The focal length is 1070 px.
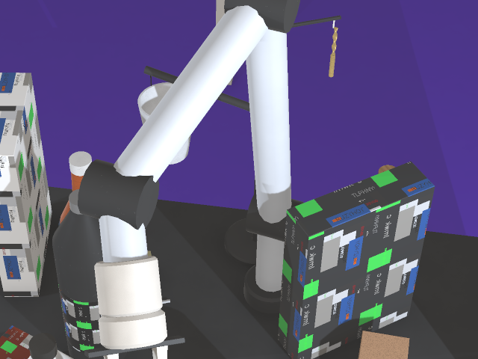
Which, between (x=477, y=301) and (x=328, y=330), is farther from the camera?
(x=477, y=301)

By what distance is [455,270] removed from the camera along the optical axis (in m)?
1.694

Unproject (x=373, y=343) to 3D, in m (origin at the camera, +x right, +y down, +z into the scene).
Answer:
(0.187, 0.228, 1.487)

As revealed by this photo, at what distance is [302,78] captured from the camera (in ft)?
11.423

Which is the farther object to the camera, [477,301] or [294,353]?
[477,301]

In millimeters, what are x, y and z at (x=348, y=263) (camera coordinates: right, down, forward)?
(148, 114, 1449)

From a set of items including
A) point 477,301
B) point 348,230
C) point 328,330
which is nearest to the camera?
point 348,230

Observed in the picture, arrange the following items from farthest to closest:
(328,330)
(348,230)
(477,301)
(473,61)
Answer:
(473,61), (477,301), (328,330), (348,230)

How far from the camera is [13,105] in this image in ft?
4.948

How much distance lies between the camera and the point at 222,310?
1.628m

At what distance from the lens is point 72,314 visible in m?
1.463

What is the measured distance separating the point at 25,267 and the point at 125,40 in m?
2.109

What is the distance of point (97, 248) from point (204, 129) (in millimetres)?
1931

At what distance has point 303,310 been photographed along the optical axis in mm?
1469

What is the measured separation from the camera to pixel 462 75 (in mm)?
3505

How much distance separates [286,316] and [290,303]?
3.8 cm

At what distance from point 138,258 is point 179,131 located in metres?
0.142

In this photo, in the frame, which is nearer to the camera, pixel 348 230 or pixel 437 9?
pixel 348 230

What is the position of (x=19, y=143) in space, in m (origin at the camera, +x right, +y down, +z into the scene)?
(-0.302, -0.050, 1.470)

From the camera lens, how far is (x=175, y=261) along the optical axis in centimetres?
169.7

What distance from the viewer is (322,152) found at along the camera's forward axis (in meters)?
3.229

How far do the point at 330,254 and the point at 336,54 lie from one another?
7.314ft

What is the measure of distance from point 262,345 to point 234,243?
0.643ft
